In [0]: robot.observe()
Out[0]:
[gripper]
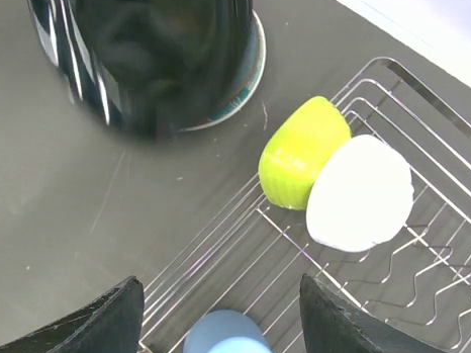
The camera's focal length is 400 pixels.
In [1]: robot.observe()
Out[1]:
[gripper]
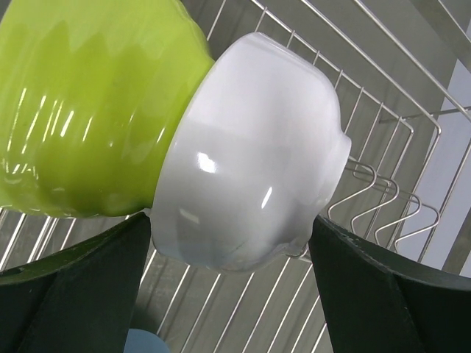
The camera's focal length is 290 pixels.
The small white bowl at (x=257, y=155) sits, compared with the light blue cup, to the right in the photo.
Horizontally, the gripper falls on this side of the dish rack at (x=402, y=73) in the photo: left
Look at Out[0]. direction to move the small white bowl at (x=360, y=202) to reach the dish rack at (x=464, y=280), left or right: right
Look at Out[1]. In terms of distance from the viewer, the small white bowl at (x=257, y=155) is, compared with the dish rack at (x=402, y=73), closer.
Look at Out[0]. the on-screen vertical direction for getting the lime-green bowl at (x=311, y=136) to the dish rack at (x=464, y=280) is down
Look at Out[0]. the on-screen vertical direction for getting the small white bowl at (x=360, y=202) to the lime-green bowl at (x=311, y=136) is up
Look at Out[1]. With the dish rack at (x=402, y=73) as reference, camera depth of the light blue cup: closer.
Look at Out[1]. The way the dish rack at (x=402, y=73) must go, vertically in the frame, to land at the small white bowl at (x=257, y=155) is down.
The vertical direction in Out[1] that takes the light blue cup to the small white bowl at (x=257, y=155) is up.
